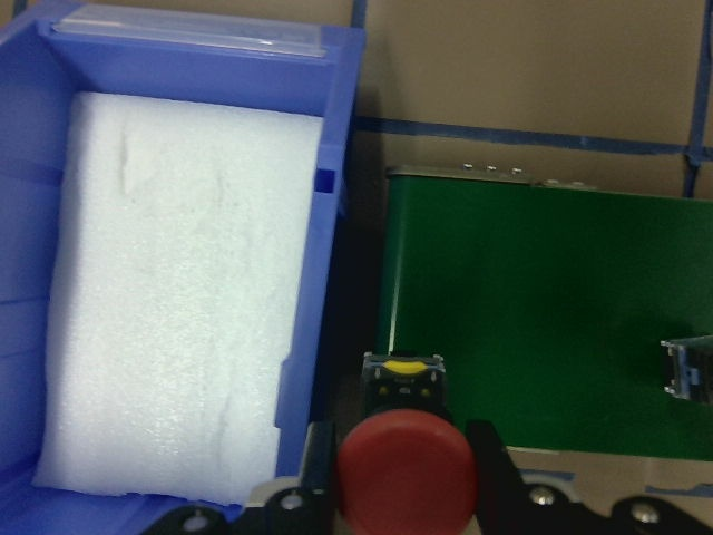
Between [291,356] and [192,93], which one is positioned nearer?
[291,356]

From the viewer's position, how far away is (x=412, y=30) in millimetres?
350

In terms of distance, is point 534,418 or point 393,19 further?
point 393,19

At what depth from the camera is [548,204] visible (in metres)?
0.285

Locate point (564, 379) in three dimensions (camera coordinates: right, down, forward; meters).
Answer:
(0.112, 0.063, 0.286)

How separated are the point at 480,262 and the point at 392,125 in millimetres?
124

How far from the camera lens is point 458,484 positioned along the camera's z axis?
0.141 meters

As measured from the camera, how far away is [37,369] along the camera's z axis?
0.330 m

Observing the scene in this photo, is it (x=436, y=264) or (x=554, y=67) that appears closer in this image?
(x=436, y=264)

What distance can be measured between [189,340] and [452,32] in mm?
269

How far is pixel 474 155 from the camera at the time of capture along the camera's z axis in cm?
35.3

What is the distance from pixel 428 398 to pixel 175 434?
21.9cm

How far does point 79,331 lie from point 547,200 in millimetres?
295

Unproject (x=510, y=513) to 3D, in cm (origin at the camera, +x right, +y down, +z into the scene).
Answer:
(3.3, 5.4, 11.2)

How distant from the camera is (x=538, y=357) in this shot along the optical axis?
0.286 metres

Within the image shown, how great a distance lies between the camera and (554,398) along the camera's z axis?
0.286 meters

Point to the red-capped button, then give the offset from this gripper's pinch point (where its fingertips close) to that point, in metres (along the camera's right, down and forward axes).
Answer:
(407, 480), offset (0.001, 0.001, -0.018)

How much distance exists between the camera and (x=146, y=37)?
295 mm
